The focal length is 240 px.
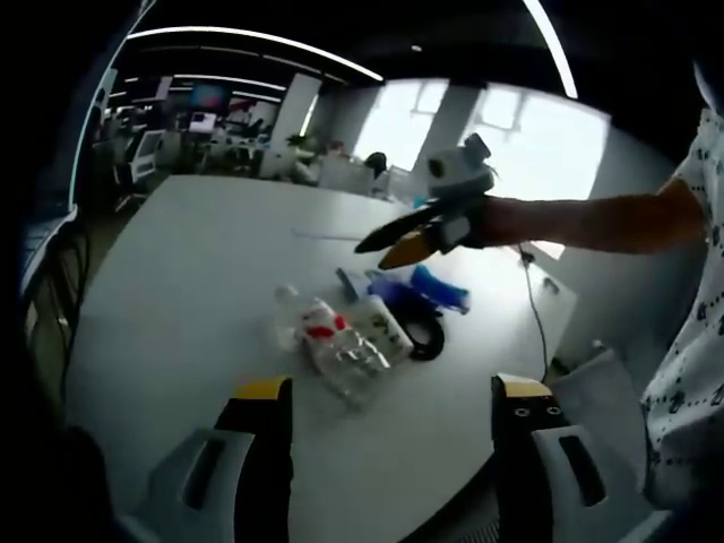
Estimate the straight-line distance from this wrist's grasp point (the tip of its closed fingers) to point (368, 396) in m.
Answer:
0.149

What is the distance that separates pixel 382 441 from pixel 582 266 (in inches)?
98.18

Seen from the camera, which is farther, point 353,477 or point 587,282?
point 587,282

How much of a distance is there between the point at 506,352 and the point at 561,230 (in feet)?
0.892

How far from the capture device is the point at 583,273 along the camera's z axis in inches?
69.16

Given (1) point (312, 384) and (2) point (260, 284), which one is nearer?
(1) point (312, 384)

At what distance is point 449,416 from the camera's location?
0.837 ft

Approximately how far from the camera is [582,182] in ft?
5.514

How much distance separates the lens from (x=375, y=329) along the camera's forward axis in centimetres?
27.2

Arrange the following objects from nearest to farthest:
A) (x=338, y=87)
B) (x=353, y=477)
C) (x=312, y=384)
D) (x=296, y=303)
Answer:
(x=353, y=477), (x=312, y=384), (x=296, y=303), (x=338, y=87)

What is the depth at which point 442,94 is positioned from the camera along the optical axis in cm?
268.8

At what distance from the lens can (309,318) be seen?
250mm

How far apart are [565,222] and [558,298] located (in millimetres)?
1081

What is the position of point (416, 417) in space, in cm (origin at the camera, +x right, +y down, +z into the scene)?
(3.6, 16.0, 24.1)

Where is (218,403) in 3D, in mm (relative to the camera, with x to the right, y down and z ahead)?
(-158, 118, 164)

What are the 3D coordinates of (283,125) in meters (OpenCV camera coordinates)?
(-2.307, -3.472, 4.256)

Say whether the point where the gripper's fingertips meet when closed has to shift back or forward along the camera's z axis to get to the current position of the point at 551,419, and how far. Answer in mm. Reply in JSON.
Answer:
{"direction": "back", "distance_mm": 59}

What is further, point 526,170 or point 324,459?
point 526,170

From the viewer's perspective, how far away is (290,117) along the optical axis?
4221 millimetres

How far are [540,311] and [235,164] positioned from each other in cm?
474.8

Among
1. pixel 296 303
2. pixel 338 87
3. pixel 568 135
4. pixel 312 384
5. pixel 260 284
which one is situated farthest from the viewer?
pixel 338 87

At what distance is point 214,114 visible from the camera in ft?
6.421

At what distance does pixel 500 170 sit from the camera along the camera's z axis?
2.343m

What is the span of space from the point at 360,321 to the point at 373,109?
15.532ft

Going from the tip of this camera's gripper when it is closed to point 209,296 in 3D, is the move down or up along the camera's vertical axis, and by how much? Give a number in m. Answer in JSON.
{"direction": "up", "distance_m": 0.025}

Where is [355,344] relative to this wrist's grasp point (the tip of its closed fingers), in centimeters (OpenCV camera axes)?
(-2.8, 1.9, 12.0)

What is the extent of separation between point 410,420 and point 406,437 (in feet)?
0.079
